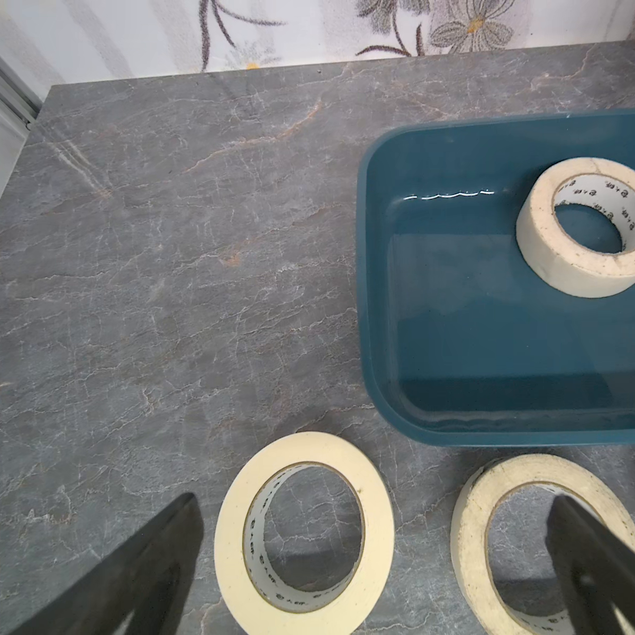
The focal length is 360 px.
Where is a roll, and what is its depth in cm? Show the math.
Position in the image: (278, 609)
Endpoints: (215, 533), (393, 533)
Apparent size = 393 - 215 = 178 px
Actual size ~ 11.5 cm
Depth = focal length * actual size / apparent size = 360 * 11.5 / 178 = 23.3 cm
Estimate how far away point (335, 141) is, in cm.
40.2
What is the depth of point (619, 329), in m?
0.297
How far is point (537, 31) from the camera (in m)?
0.442
